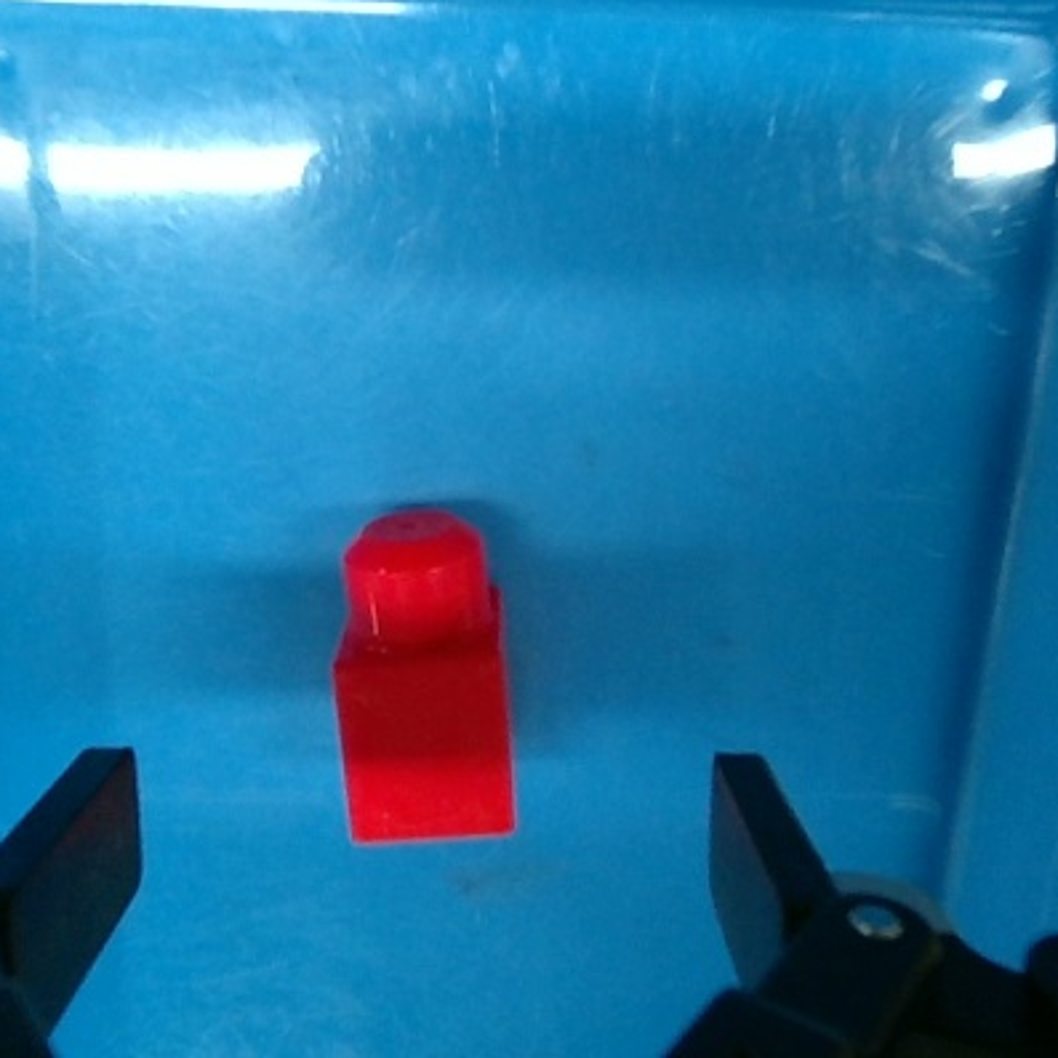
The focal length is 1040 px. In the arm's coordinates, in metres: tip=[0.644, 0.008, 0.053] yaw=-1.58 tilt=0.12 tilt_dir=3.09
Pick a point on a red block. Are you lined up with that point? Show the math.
Red block: at (417, 672)
Spot straight below the gripper: (431, 753)
Gap right in the image ≈ -0.002 m
Gap up in the image ≈ 0.016 m
Image right, in the arm's axes = (cos(yaw), sin(yaw)) = (cos(-1.58), sin(-1.58)) = (-0.009, -1.000)
Image up, in the arm's axes = (-sin(yaw), cos(yaw)) = (1.000, -0.009)
Move = gap right · image right + gap up · image up = -0.002 · (-0.009, -1.000) + 0.016 · (1.000, -0.009) = (0.016, 0.002) m
Goal = tip + move = (0.644, 0.008) + (0.016, 0.002) = (0.660, 0.010) m
Distance to move = √(0.016² + 0.002²) = 0.016 m
Lined up (within 0.02 m)? 0.016 < 0.02, so yes
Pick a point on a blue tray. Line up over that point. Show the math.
Blue tray: at (766, 211)
Spot straight below the gripper: (431, 753)
Gap right in the image ≈ 0.064 m
Gap up in the image ≈ 0.095 m
Image right, in the arm's axes = (cos(yaw), sin(yaw)) = (cos(-1.58), sin(-1.58)) = (-0.009, -1.000)
Image up, in the arm's axes = (-sin(yaw), cos(yaw)) = (1.000, -0.009)
Move = gap right · image right + gap up · image up = 0.064 · (-0.009, -1.000) + 0.095 · (1.000, -0.009) = (0.094, -0.065) m
Goal = tip + move = (0.644, 0.008) + (0.094, -0.065) = (0.738, -0.057) m
Distance to move = √(0.094² + (-0.065)²) = 0.114 m
Lined up already (within 0.02 m)? 0.114 ≥ 0.02, so no
